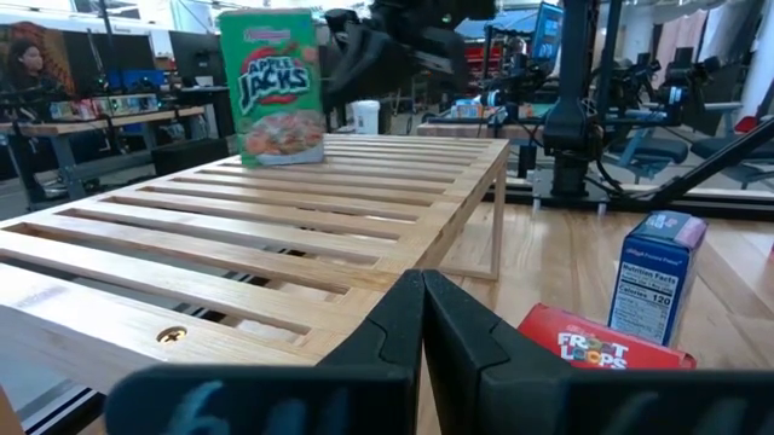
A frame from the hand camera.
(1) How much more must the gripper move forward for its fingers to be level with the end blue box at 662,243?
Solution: Roughly 16.1 cm ahead of the tips.
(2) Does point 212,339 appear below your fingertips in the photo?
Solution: Yes.
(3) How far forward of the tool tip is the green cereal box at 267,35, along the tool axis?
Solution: 24.3 cm in the pointing direction.
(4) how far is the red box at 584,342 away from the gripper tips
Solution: About 11.2 cm from the red box at 584,342.
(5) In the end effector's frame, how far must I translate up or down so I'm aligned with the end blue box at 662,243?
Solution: The TCP, moving up or down in the gripper's frame to center on the end blue box at 662,243, needs to go 5.6 cm down.
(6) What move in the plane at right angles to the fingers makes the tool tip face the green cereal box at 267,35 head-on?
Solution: Go 10.8 cm to the left and 8.8 cm up.
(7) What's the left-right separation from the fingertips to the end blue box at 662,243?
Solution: From here, 18.5 cm to the right.
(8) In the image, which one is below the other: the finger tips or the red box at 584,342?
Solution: In the image, the red box at 584,342 is below the finger tips.
